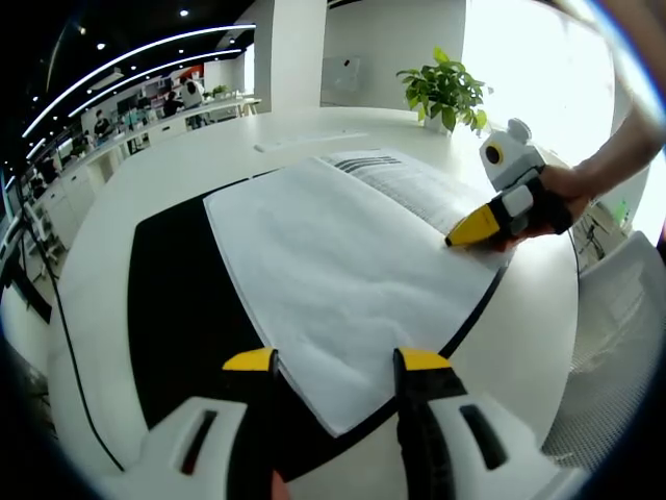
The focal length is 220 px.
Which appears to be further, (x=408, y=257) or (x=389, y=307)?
(x=408, y=257)

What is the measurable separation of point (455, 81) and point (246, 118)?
85.2 cm

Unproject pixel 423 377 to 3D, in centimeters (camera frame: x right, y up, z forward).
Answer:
(3.4, -5.0, 7.1)

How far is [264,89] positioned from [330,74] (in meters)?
1.199

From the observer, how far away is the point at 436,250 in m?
0.187

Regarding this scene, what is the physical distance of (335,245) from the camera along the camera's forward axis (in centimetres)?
19.1

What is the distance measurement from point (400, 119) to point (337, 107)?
35.2 cm

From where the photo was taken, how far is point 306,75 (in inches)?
85.28

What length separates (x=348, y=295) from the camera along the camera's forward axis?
15.5cm

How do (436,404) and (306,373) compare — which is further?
(306,373)

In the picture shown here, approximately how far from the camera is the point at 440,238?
20.0 cm

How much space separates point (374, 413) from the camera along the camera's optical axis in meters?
0.098

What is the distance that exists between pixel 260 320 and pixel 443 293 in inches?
5.41

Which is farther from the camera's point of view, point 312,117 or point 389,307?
point 312,117

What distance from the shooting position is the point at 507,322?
0.141m

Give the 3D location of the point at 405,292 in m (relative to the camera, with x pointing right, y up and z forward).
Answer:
(0.052, -0.031, 0.157)

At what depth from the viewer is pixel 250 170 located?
0.320m
